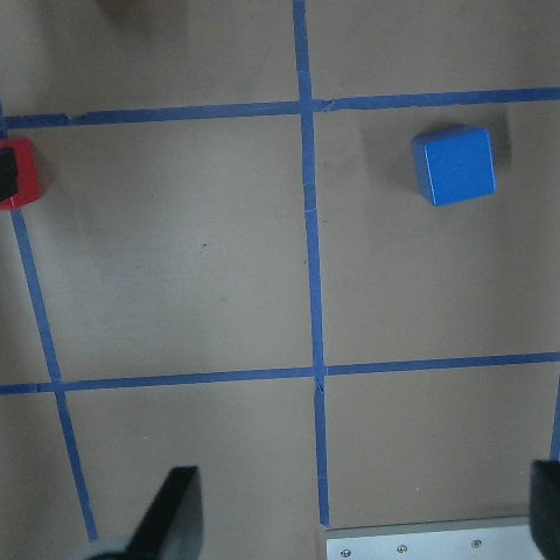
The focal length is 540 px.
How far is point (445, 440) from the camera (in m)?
0.545
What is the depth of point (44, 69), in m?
0.418
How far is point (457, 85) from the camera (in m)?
0.434
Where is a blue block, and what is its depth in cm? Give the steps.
Pixel: (453, 156)
Edges: (449, 130), (460, 199)
Size in pixels = √((460 − 449)² + (199 − 130)²) = 70 px
Actual size ≈ 5.3 cm
Distance = focal length × actual size ÷ size in pixels = 540 × 5.3 ÷ 70 = 40.9 cm
